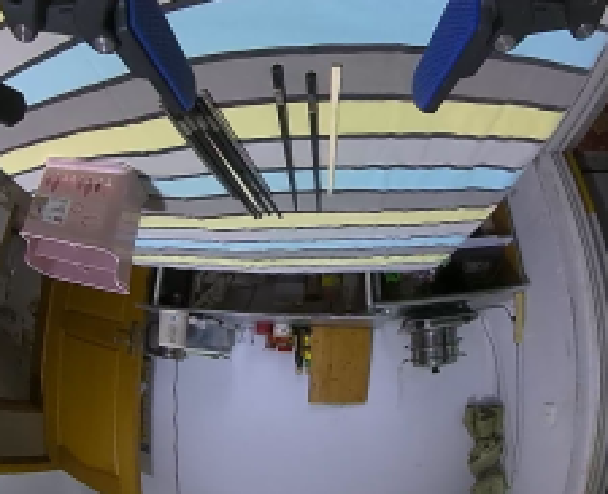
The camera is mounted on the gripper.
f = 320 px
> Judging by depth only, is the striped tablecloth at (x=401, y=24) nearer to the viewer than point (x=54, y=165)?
yes
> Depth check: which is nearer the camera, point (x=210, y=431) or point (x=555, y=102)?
point (x=555, y=102)
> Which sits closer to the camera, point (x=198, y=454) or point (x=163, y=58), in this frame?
point (x=163, y=58)
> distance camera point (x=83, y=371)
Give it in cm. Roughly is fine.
141 cm
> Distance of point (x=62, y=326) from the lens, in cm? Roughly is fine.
152 cm
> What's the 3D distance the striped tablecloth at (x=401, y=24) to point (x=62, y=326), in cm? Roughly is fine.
219 cm
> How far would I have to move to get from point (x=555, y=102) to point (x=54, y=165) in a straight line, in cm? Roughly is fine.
58 cm
